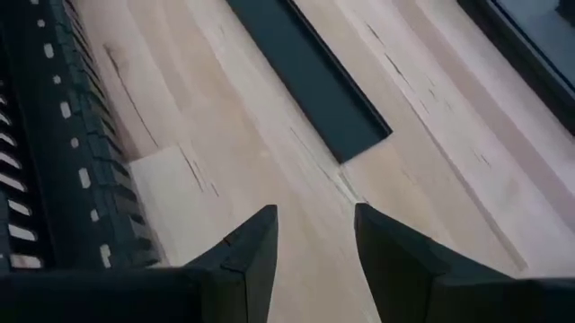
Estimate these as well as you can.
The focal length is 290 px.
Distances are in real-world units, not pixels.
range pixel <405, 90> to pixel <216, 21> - 16.9 centimeters
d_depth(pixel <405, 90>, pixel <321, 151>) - 3.3 centimeters
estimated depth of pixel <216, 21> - 24.0 centimeters
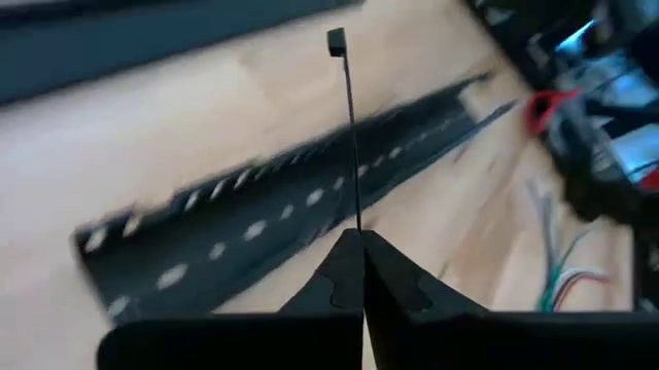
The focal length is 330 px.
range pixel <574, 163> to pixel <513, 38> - 23.0 centimeters
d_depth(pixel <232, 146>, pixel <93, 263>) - 6.5 centimeters
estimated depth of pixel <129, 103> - 18.9 centimeters
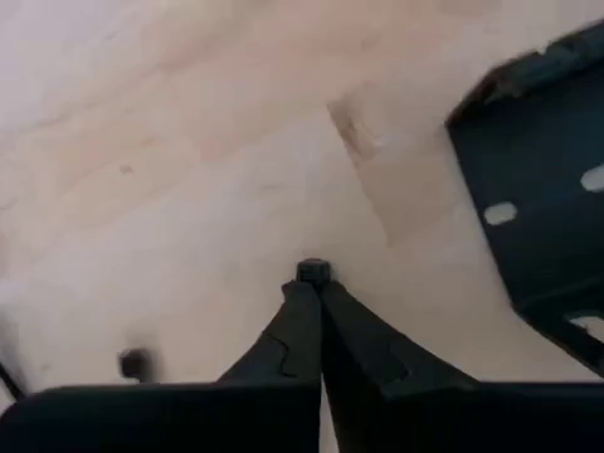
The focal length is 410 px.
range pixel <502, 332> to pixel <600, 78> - 5.5 centimeters
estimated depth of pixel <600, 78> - 8.3 centimeters
